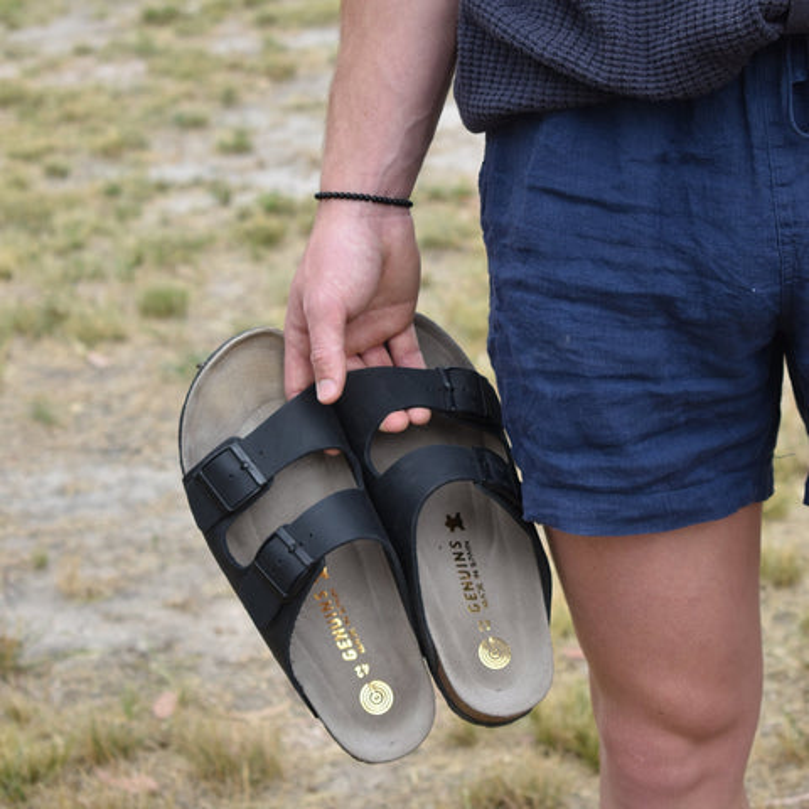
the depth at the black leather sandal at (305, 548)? Roughly 112.4 centimetres.
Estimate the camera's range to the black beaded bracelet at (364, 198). It's about 107.6 centimetres away.
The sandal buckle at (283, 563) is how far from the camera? Its depth is about 112.2 centimetres.
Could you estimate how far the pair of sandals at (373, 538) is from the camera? The depth is 112.2 centimetres.
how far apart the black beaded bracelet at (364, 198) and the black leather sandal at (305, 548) About 21.7 centimetres apart.
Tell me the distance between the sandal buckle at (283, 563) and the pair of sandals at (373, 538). Somewhere around 5.6 centimetres.
